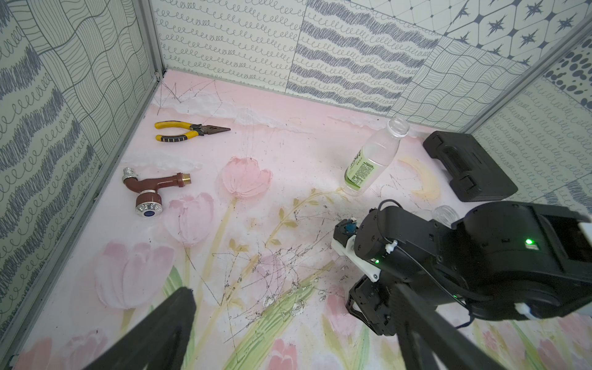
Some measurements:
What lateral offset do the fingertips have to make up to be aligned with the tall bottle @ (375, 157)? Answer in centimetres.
right: 16.9 cm
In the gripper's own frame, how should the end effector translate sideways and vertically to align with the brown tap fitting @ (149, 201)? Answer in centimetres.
left: 24.0 cm, down: 10.0 cm
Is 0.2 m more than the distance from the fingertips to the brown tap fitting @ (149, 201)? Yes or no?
no
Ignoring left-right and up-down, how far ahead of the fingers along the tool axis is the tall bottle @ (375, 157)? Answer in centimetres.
about 33.5 cm
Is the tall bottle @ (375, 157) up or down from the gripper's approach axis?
down
